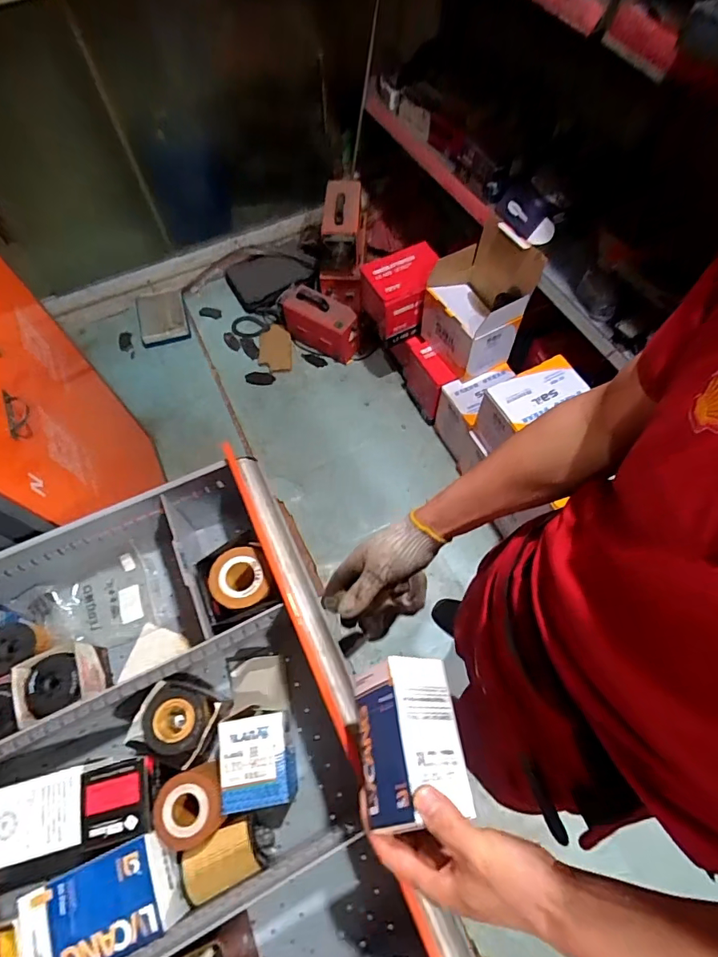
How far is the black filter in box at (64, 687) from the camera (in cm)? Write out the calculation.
Endpoints: (11, 701), (106, 656)
Real span ≈ 13.2 cm
Span in pixels = √((106 − 11)² + (701 − 656)²) = 105 px
Focal length ≈ 480 px
Depth = focal length × real span ÷ span in pixels = 480 × 13.2 ÷ 105 = 60.3 cm
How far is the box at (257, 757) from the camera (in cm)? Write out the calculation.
Endpoints: (257, 714), (257, 811)
Real span ≈ 11.3 cm
Span in pixels = 811 − 714 = 97 px
Depth = focal length × real span ÷ span in pixels = 480 × 11.3 ÷ 97 = 55.9 cm
